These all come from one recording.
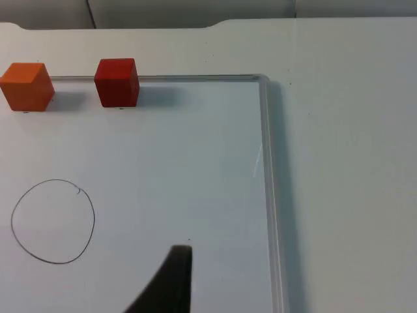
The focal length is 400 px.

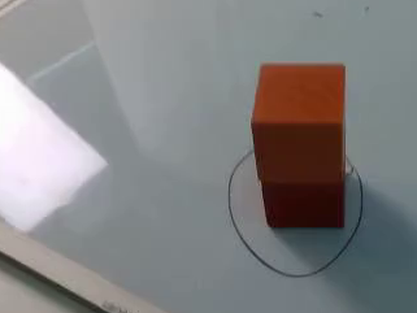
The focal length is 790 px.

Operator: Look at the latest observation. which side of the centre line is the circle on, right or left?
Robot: right
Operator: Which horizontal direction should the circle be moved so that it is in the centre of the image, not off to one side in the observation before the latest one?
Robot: right
